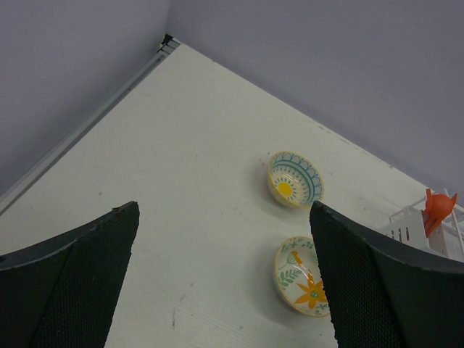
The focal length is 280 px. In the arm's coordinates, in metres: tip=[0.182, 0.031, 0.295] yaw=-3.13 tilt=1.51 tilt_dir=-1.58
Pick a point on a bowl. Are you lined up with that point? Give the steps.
Bowl: at (297, 273)
Spot straight below the gripper: (145, 324)
Error right in the picture ≈ 0.231 m
Error up in the picture ≈ 0.090 m
Picture right, in the arm's axes = (cos(yaw), sin(yaw)) = (cos(-3.13), sin(-3.13)) = (-1.000, -0.012)
Picture up, in the arm's axes = (-sin(yaw), cos(yaw)) = (0.012, -1.000)
Move = error right × picture right + error up × picture up = 0.231 × (-1.000, -0.012) + 0.090 × (0.012, -1.000) = (-0.230, -0.093) m
New position = tip + move = (0.182, 0.031) + (-0.230, -0.093) = (-0.048, -0.062) m
Distance to move = √((-0.230)² + (-0.093)²) = 0.248 m
Lined up (within 0.02 m)? 0.248 ≥ 0.02, so no
